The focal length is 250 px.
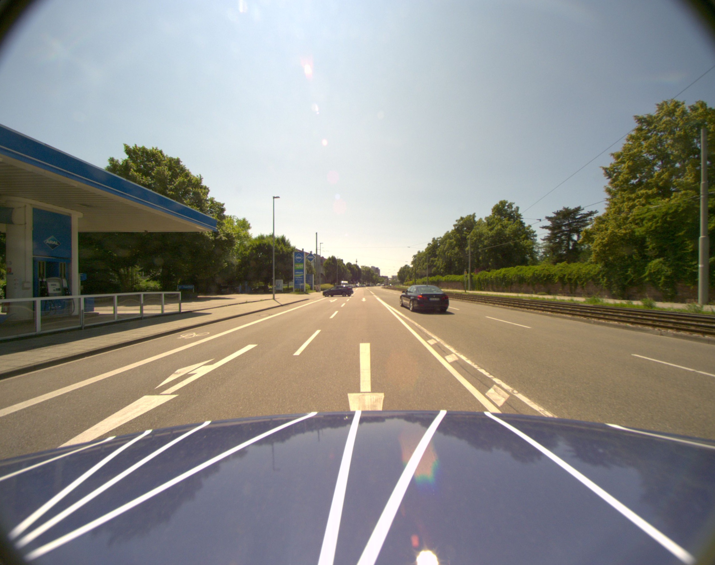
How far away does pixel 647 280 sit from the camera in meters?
18.1

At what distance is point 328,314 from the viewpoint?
551 inches

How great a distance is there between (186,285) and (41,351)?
38932 millimetres

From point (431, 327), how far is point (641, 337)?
574cm

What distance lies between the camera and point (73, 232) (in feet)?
36.1

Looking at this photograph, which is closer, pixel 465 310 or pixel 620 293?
pixel 465 310

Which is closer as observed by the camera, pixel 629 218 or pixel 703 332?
pixel 703 332

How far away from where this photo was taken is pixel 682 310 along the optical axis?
1231 centimetres

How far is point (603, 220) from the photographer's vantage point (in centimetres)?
2297

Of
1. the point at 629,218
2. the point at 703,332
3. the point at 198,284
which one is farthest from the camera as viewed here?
the point at 198,284

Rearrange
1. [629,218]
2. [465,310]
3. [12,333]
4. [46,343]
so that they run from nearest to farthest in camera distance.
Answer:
[46,343], [12,333], [465,310], [629,218]

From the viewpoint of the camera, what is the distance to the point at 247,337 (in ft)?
27.1

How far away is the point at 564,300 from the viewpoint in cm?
1939

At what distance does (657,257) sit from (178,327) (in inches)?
1339

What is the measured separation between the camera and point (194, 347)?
275 inches

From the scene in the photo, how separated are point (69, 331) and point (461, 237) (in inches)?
2336

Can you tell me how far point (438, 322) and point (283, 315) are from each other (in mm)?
8512

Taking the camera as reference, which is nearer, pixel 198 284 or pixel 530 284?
pixel 530 284

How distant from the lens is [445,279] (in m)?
60.0

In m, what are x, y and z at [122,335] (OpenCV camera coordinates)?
(-7.54, 1.61, 8.00)

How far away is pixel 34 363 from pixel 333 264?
74571 mm

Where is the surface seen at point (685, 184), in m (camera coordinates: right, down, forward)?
(22.49, -6.90, 17.27)

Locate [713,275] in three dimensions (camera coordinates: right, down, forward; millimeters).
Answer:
(20818, -586, 14757)
